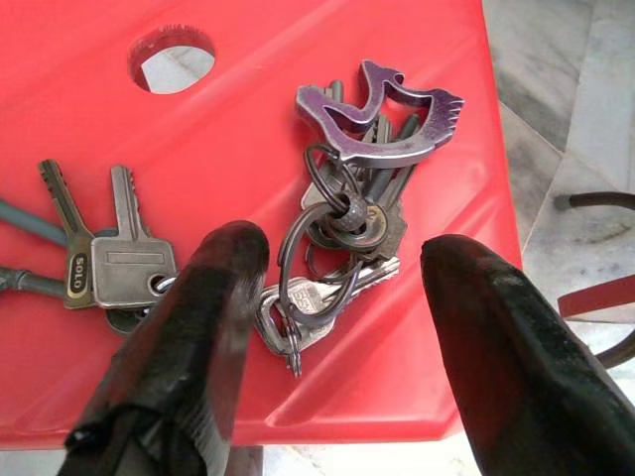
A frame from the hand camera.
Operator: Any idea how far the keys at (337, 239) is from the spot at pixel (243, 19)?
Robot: 0.093 m
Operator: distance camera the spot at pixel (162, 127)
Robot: 0.136 m
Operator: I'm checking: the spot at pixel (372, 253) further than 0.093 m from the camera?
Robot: yes
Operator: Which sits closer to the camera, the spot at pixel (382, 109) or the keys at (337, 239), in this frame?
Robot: the keys at (337, 239)
